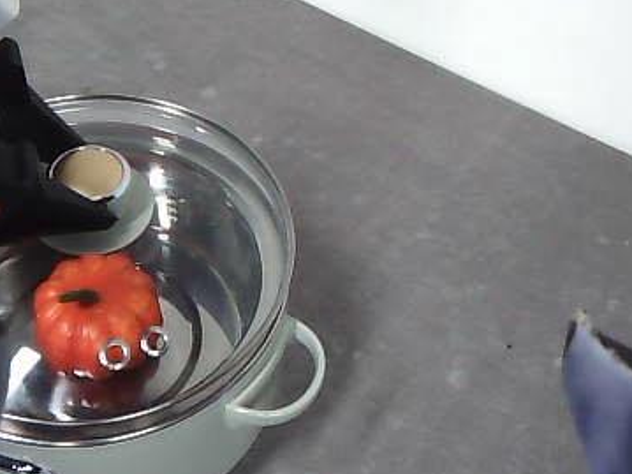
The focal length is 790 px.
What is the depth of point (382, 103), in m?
0.81
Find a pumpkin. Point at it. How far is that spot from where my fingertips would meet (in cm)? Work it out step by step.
Where the fingertips would meet: at (289, 340), depth ≈ 13.4 cm
Pumpkin: at (95, 312), depth ≈ 48.0 cm
Forward = object depth − fingertip depth = 48.0 − 13.4 = 34.6 cm
Right of the fingertips ≈ -11.8 cm
Down from the fingertips ≈ 5.0 cm
Distance = √(forward² + right² + down²) = √(34.6² + (-11.8)² + 5.0²) = 36.9 cm
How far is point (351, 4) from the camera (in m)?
0.89
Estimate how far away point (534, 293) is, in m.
0.67
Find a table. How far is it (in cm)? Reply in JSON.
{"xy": [453, 298], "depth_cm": 65.5}
